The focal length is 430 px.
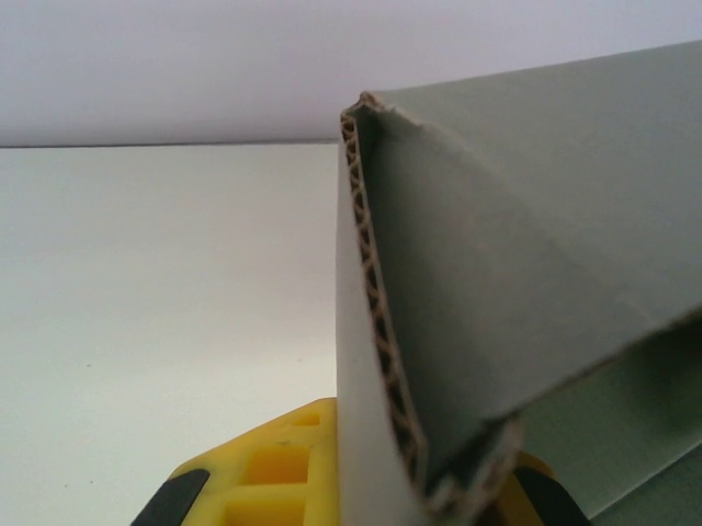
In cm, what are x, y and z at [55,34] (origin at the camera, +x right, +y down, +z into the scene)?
(-22.6, -17.7, 33.0)

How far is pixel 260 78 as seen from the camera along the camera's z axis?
1.298ft

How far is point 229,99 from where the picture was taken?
413 millimetres

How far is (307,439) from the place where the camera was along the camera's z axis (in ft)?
0.237

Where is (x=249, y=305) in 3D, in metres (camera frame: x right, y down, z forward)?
(-0.084, 0.036, 0.368)

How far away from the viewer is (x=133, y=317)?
0.348 meters

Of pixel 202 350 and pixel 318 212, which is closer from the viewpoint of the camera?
pixel 202 350

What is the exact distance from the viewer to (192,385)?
332 mm

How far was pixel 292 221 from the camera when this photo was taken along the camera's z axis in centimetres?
41.2

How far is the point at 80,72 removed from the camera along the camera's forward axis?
1.189 feet

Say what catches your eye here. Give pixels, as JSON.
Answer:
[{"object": "paper box", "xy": [527, 275]}]

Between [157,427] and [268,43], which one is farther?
[268,43]

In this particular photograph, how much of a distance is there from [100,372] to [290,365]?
14.4 centimetres

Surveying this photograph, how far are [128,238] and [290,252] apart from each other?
5.59 inches

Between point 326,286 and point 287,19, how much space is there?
0.737 ft

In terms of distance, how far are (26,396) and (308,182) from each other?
292 millimetres

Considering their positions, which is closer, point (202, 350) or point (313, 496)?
point (313, 496)

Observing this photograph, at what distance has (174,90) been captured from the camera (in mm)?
393
